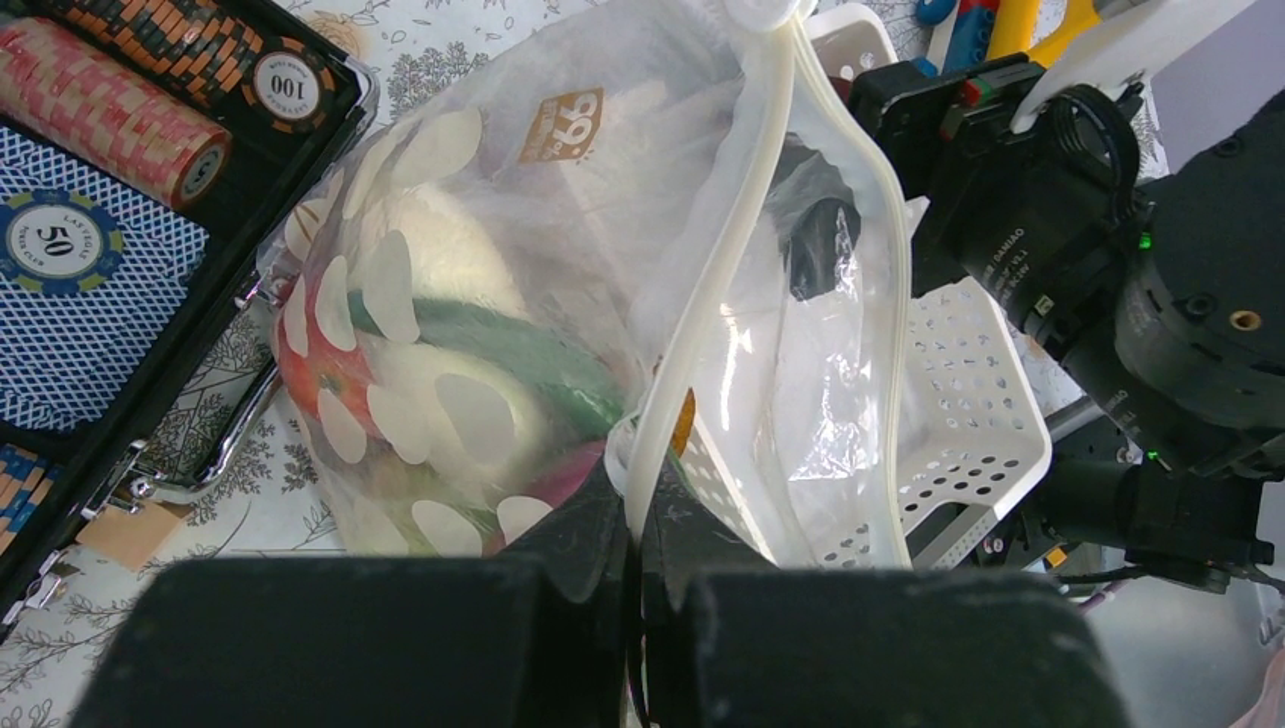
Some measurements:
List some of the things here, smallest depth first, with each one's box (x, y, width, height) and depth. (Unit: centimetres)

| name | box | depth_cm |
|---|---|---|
| poker chip | [0, 17, 252, 192] | 24.0 |
| poker chip | [0, 188, 124, 108] | 24.5 |
| blue playing card deck | [0, 126, 208, 306] | 25.0 |
| poker chip | [39, 0, 223, 108] | 25.6 |
| poker chip | [241, 36, 95, 97] | 28.6 |

